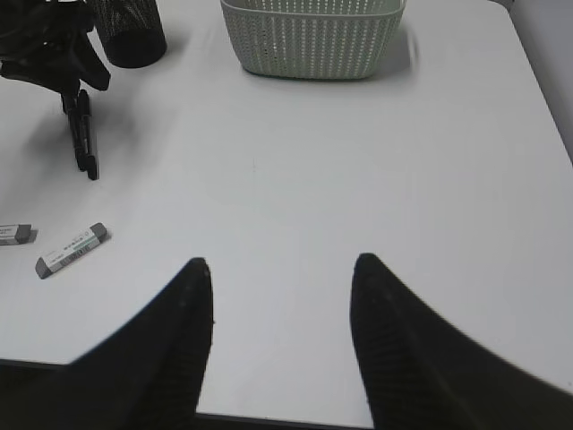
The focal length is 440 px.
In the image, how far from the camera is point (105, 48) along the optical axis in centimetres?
53.4

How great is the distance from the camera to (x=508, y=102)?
49.0 centimetres

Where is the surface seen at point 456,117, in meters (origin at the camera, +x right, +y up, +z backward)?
(0.181, 0.087, -0.476)

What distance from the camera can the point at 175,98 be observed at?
50.2 centimetres

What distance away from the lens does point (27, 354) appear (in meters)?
0.329

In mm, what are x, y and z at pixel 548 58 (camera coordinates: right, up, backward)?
(308, 166, -526)

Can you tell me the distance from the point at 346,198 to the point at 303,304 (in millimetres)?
113

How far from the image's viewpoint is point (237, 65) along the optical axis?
0.537 meters

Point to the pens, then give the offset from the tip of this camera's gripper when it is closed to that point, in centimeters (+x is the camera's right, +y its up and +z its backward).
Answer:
(85, 134), offset (-20.8, 9.1, -33.5)

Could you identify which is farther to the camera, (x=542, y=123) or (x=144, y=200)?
(x=542, y=123)

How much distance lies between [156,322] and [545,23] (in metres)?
0.614

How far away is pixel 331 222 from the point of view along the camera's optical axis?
1.299ft

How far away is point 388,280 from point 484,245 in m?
0.315

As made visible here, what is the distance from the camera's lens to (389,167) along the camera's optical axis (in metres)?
0.436

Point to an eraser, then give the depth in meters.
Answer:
(72, 250), 0.370 meters

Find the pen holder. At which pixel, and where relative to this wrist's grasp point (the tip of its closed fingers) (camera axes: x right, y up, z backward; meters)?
(131, 32), offset (-0.180, 0.217, -0.390)

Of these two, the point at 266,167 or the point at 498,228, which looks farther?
the point at 266,167

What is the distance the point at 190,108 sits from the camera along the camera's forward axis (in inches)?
19.31

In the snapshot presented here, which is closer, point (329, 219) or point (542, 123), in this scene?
point (329, 219)
